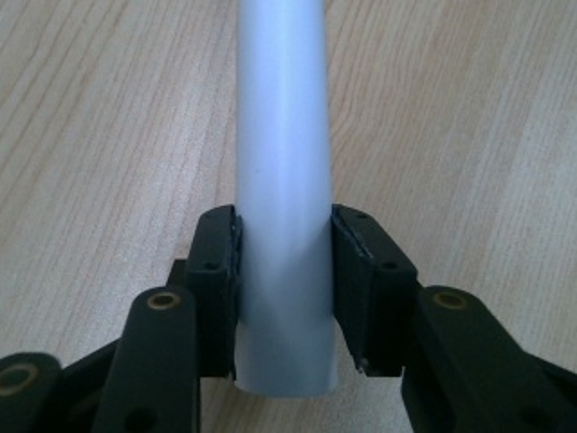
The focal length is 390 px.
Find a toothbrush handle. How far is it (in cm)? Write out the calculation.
Location: (283, 181)
Endpoints: (237, 198), (330, 197)
Size in pixels = sqrt((330 - 237)^2 + (198 - 197)^2) = 93 px
Physical size ≈ 2.2 cm
Depth = focal length * physical size / size in pixels = 390 * 2.2 / 93 = 9.2 cm
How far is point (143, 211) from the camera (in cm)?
11.8
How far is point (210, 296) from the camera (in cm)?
7.2
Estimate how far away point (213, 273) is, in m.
0.071
